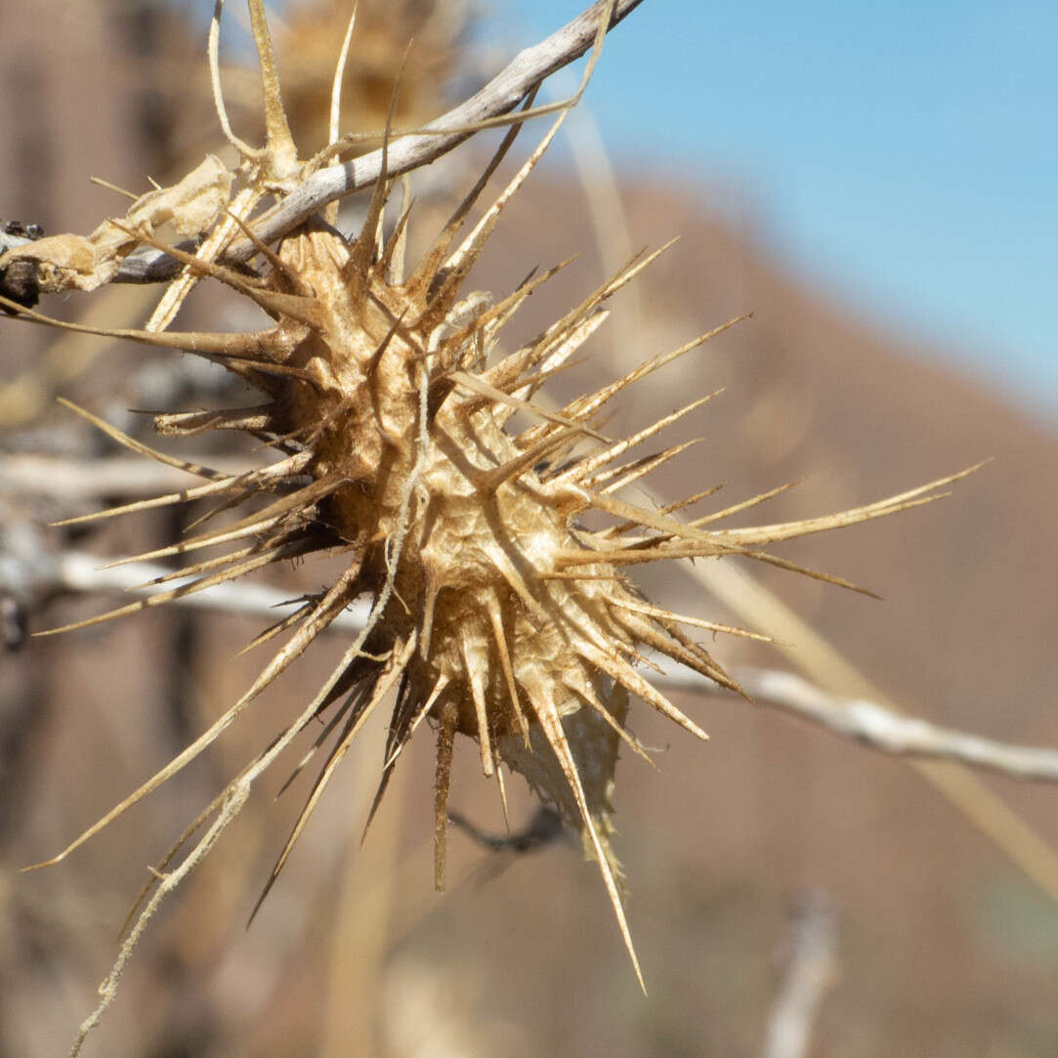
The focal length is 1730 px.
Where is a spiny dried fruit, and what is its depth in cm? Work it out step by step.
Position in the image: (454, 517)
Edge pixels: (232, 216), (634, 960)
Apparent size = sqrt((634 - 232)^2 + (960 - 216)^2) = 846 px
Physical size: about 4.6 cm
Distance from the camera = focal length * physical size / apparent size = 1730 * 4.6 / 846 = 9.4 cm
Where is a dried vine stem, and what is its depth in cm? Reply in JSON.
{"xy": [571, 36], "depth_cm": 8.4}
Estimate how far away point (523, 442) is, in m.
0.096
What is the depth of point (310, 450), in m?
0.093
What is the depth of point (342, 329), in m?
0.093
